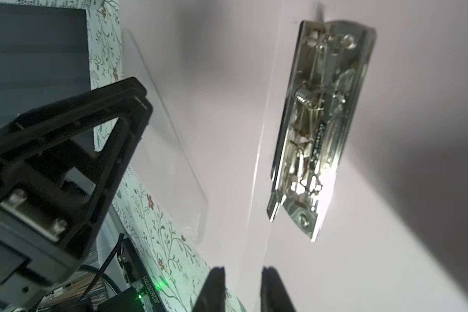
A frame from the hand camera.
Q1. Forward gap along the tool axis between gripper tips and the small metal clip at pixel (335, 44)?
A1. 6.0 cm

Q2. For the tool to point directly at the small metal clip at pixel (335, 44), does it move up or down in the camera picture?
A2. Up

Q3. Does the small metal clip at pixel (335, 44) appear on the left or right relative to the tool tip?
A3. Right

